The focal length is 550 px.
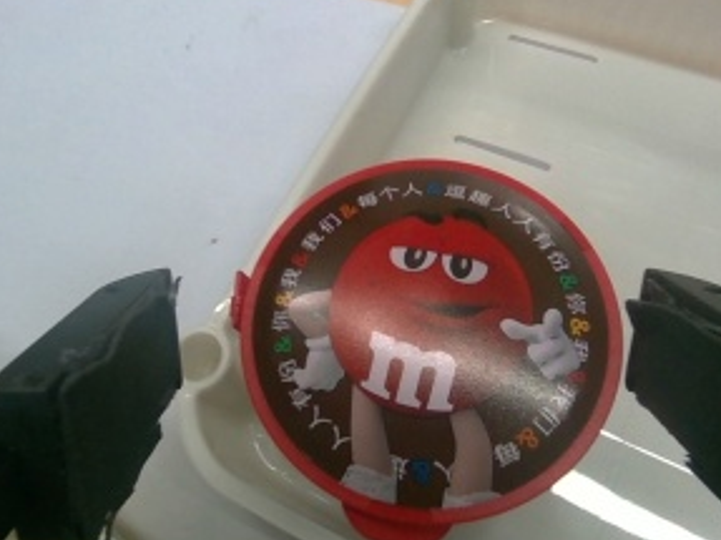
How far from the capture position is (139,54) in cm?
23.9

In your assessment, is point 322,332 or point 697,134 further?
point 697,134

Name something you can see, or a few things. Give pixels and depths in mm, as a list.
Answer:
- round red candy tub [428, 347]: 84 mm
- white tray [639, 129]: 192 mm

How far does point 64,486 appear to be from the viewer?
0.063 meters

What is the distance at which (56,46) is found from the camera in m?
0.246

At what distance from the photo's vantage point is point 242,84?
0.226 m

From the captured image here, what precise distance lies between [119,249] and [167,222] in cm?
2.0

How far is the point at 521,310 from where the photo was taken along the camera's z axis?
84 mm

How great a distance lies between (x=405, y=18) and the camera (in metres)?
0.179

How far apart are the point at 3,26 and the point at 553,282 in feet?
0.946

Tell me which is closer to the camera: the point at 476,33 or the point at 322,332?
the point at 322,332

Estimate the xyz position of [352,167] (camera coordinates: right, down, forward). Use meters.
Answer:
(-0.002, -0.033, 0.174)

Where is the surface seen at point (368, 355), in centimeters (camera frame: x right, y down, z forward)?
(0.1, 1.3, 8.2)

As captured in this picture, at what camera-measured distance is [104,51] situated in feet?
0.793

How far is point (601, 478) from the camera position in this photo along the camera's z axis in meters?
0.149

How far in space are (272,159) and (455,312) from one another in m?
0.141

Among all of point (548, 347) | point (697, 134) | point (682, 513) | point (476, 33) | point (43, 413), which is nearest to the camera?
point (43, 413)

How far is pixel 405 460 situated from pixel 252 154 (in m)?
0.158
